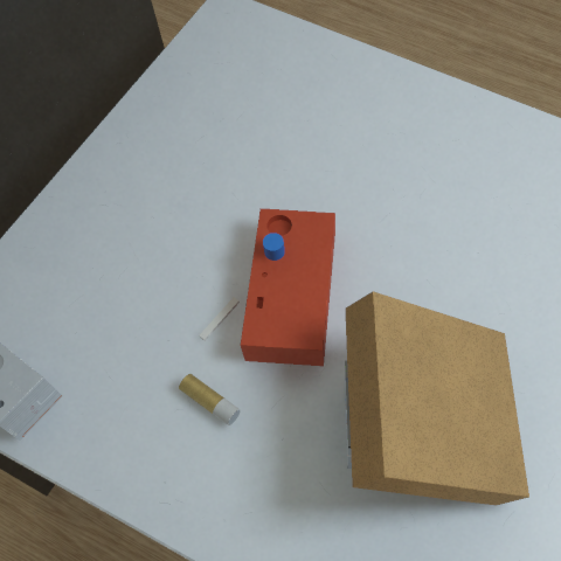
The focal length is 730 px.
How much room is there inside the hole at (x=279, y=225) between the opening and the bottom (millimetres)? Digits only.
11

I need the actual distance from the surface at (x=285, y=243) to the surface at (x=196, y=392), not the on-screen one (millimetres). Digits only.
195

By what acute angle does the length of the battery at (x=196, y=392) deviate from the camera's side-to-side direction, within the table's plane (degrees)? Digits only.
38

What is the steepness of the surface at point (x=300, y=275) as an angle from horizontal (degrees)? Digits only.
0

